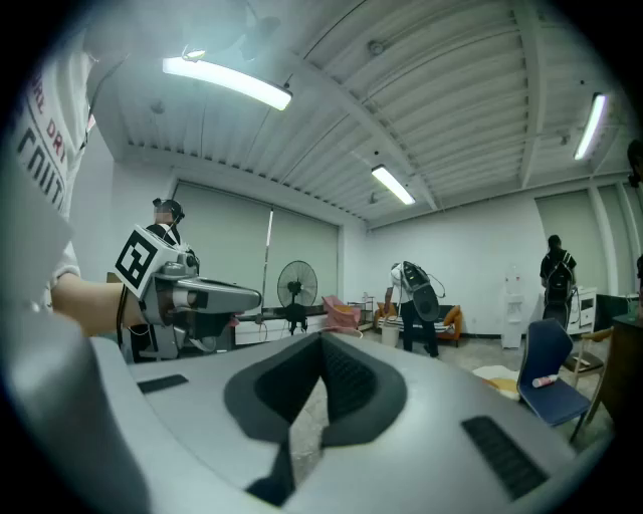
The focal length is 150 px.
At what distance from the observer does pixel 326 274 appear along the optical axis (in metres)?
3.516

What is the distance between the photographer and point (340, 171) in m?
2.344

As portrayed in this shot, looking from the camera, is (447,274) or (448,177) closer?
(448,177)

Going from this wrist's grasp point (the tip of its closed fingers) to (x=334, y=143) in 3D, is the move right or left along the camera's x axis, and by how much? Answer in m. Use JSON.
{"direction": "right", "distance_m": 0.138}

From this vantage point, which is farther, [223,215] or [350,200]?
[350,200]

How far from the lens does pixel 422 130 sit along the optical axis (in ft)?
4.496

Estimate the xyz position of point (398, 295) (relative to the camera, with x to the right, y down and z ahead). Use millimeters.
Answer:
(1855, 973, 3526)

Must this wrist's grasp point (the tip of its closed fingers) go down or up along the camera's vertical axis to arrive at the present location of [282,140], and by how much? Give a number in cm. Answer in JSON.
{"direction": "up", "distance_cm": 163.3}

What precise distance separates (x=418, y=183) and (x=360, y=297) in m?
2.908

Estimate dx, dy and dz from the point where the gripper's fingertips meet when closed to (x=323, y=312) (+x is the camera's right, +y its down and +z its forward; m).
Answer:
(-0.023, 1.237, 3.271)

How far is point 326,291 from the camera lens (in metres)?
3.470

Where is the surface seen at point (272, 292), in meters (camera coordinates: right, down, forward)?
(-0.956, 0.664, 2.693)

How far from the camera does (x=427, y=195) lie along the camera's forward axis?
2.467 meters

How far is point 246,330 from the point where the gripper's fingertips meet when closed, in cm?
259.8

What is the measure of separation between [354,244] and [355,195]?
1.304 m

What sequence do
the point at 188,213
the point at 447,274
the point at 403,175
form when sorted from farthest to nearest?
the point at 447,274, the point at 403,175, the point at 188,213

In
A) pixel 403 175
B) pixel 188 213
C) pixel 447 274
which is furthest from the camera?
pixel 447 274

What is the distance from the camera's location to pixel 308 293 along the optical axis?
2311 mm

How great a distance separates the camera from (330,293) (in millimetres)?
3544

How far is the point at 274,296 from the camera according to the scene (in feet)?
8.882

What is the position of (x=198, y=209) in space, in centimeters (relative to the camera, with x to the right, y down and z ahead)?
(-205.6, -78.0, 200.1)

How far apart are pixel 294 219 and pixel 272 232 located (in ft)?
1.955

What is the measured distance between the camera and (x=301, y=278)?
2.303 metres

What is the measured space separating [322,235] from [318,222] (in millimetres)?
321

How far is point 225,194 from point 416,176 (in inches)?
125.77

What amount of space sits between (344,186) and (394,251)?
6.983ft

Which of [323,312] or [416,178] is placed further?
[323,312]
